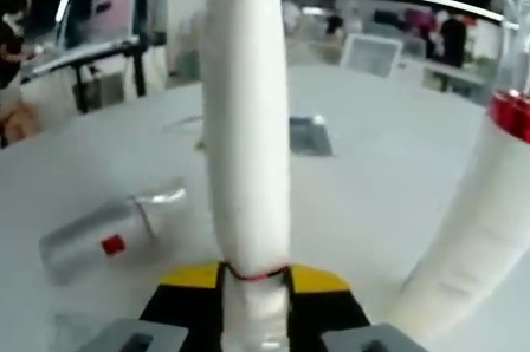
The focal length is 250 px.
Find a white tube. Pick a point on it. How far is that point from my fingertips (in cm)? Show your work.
Where the fingertips would meet: at (277, 250), depth ≈ 12.8 cm
White tube: at (244, 60), depth ≈ 8.0 cm
Ahead = object depth - fingertip depth = 8.0 - 12.8 = -4.8 cm
Right of the fingertips ≈ -1.5 cm
Down from the fingertips ≈ -8.4 cm
Straight-line distance = sqrt(ahead^2 + right^2 + down^2) = sqrt((-4.8)^2 + (-1.5)^2 + (-8.4)^2) = 9.8 cm
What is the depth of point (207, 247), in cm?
15.9
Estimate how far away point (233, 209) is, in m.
0.086
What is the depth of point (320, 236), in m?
0.168
